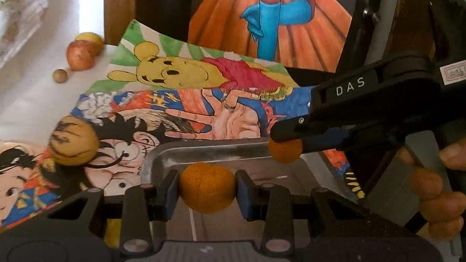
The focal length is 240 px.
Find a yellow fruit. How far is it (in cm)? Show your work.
Location: (207, 186)
Edges: (178, 182), (235, 194)
Apparent span = √((235 - 178)² + (194 - 182)²) = 58 px
Physical span ≈ 3.1 cm
Distance from the camera = focal length × physical span / apparent span = 240 × 3.1 / 58 = 12.8 cm
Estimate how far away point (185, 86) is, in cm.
41.2
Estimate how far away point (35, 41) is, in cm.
34.2
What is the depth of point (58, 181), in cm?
20.6
